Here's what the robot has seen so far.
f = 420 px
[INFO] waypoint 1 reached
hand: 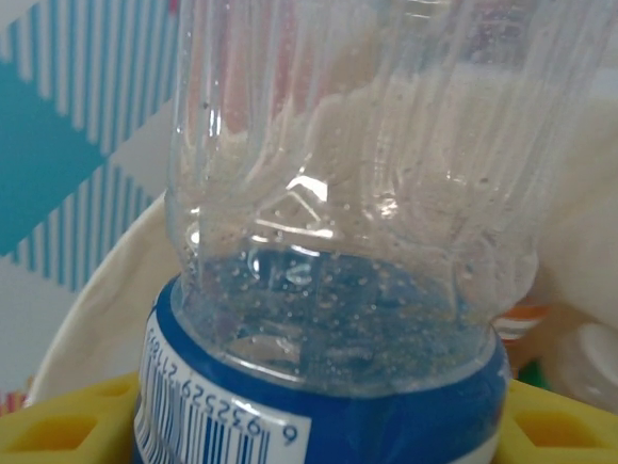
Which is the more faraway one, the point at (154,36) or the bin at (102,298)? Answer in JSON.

{"value": "point at (154,36)"}

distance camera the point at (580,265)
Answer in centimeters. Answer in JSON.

{"value_cm": 18.7}

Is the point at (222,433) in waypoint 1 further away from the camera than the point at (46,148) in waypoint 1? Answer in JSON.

{"value": false}

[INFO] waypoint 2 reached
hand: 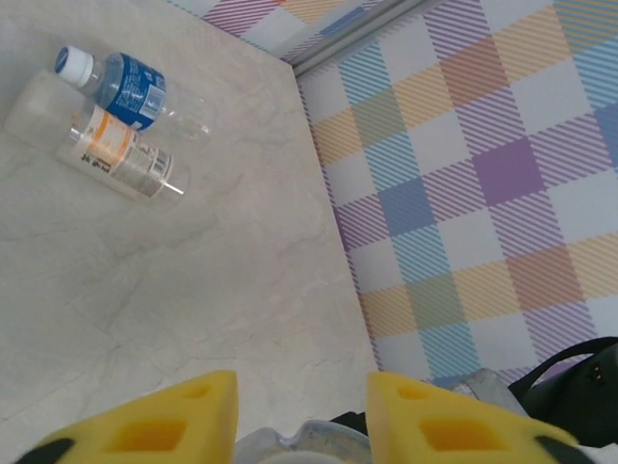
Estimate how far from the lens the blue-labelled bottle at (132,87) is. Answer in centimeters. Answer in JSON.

{"value_cm": 38.9}

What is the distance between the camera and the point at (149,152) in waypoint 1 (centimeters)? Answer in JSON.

{"value_cm": 28.3}

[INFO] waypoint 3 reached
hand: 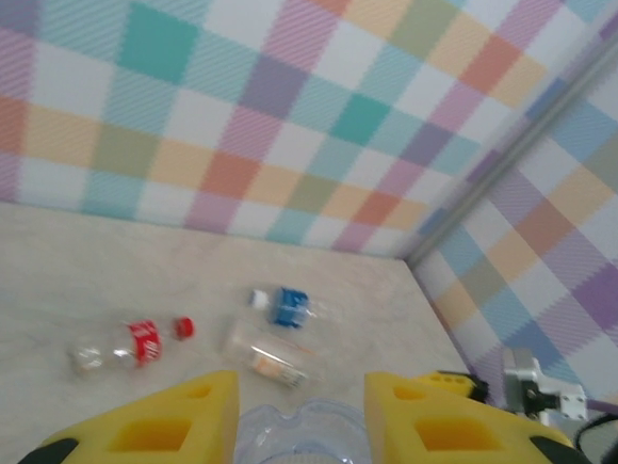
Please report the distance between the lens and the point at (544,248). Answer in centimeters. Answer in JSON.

{"value_cm": 84.5}

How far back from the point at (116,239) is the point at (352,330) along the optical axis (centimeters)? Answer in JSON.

{"value_cm": 13.0}

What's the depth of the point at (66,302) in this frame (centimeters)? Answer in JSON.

{"value_cm": 54.5}

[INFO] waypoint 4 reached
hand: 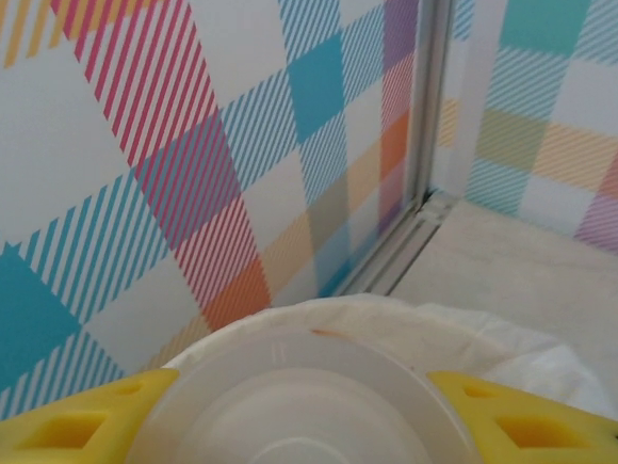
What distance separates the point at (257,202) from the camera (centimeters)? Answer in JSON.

{"value_cm": 41.8}

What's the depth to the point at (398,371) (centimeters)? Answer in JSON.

{"value_cm": 7.0}

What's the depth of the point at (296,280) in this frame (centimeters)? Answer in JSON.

{"value_cm": 54.8}

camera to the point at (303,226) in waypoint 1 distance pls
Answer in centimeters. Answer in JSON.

{"value_cm": 13.5}

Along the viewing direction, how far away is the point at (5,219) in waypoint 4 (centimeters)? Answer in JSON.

{"value_cm": 23.2}

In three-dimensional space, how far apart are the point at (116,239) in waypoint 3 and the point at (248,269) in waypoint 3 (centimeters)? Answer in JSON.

{"value_cm": 23.2}

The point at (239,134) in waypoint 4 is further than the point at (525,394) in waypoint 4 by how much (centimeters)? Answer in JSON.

{"value_cm": 28.4}

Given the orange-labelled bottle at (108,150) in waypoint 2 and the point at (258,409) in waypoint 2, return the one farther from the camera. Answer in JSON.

{"value": "point at (258,409) in waypoint 2"}

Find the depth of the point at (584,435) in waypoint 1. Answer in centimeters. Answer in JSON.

{"value_cm": 7.0}

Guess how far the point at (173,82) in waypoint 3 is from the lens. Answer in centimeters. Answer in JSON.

{"value_cm": 57.9}

